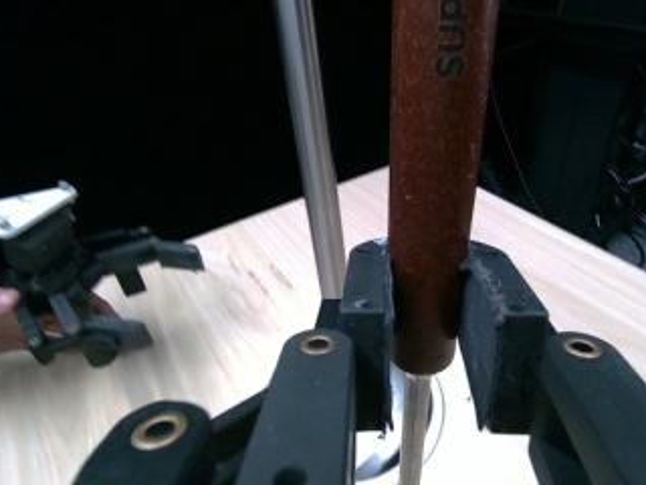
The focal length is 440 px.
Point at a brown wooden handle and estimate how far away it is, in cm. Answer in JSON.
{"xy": [445, 29], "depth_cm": 7.2}
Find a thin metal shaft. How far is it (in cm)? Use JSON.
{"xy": [313, 100], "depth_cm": 20.4}
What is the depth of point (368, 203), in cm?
61.0
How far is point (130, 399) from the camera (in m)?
0.374
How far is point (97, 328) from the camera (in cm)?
30.0
